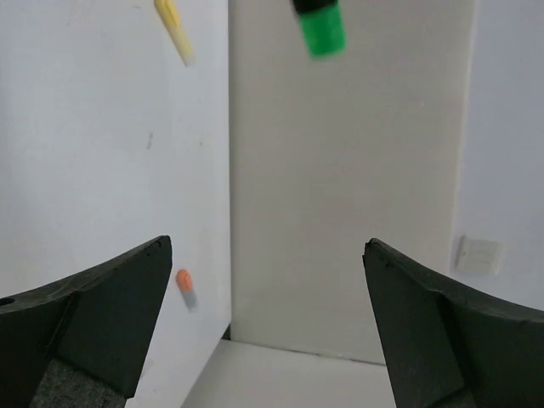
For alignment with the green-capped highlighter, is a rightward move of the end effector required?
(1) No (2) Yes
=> 2
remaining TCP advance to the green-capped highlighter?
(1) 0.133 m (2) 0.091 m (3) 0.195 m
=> 1
